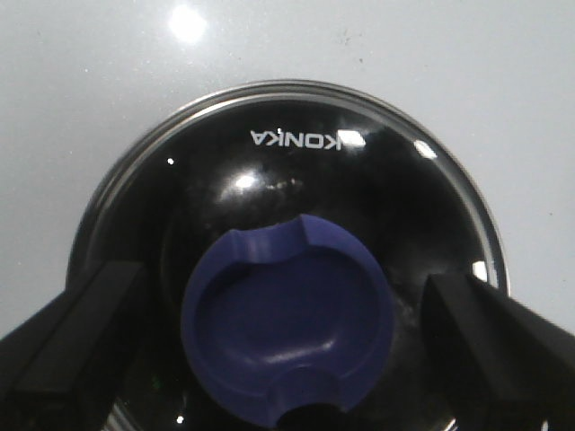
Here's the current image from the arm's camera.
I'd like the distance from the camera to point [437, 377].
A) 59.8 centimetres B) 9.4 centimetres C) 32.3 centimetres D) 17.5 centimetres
B
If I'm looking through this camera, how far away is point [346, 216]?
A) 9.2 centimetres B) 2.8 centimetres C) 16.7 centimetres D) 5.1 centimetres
C
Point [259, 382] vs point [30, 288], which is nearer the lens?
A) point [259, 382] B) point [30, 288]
A
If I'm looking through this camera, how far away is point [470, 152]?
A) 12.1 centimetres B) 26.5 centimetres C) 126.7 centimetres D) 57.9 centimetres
B
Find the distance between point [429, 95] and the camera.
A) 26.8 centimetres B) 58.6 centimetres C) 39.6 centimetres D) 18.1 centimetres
A
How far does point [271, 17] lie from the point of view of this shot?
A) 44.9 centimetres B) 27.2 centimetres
B
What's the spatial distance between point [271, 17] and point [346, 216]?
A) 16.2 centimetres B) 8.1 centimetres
A
